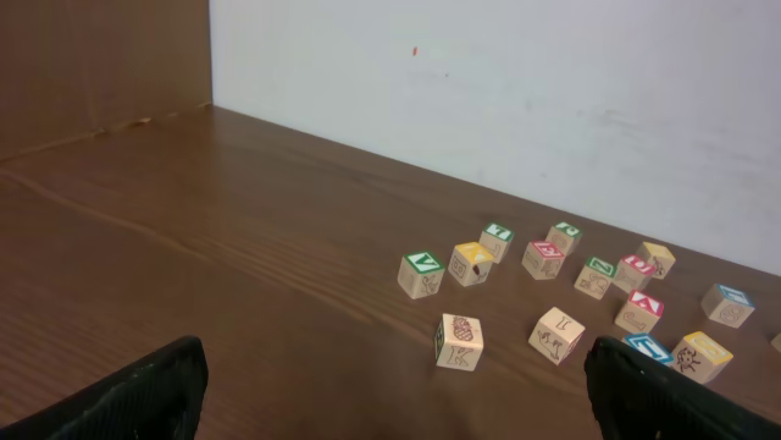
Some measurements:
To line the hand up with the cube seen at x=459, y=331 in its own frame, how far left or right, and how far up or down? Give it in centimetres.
right 5.0; down 13.5
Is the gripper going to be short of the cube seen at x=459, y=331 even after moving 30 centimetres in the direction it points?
no
